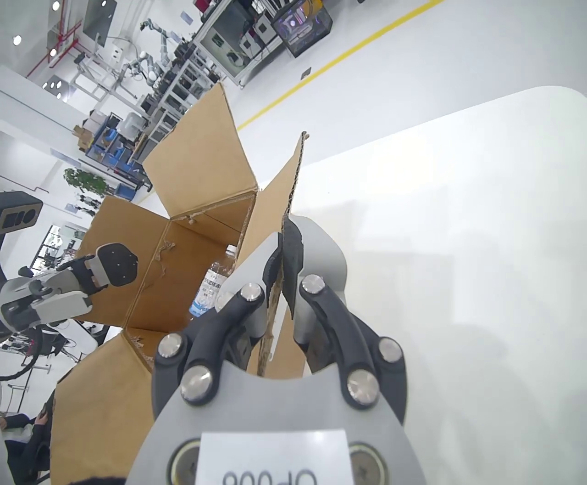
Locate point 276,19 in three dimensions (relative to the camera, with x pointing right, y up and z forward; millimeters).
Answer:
(-79, 2175, 2094)

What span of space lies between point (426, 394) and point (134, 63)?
5854mm

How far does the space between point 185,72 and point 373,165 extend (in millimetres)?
5481

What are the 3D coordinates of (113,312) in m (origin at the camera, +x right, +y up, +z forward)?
(-0.333, -0.150, 0.417)

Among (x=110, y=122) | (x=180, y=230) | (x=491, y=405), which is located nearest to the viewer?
(x=491, y=405)

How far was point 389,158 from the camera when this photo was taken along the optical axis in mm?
330

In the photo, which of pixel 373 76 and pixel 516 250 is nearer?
pixel 516 250

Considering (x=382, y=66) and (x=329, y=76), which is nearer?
(x=382, y=66)

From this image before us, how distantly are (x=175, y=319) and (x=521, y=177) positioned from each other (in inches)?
24.34

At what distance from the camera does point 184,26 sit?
448.7 centimetres

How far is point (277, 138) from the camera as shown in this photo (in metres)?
1.929

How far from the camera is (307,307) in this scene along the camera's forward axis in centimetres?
8.3

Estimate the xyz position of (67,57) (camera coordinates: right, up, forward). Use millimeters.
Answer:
(-5155, 4244, 4666)

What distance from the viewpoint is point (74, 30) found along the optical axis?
455.1cm

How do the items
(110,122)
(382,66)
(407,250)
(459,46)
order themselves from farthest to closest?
(110,122), (382,66), (459,46), (407,250)

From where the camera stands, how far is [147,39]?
4249 millimetres

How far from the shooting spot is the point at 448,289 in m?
0.222

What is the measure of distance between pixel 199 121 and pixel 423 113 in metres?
1.192

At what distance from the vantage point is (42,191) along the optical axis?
488.7 centimetres

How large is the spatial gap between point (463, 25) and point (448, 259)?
1625 mm

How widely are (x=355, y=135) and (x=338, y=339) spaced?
1432mm

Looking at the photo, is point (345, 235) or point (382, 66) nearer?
point (345, 235)

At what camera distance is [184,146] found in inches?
12.05
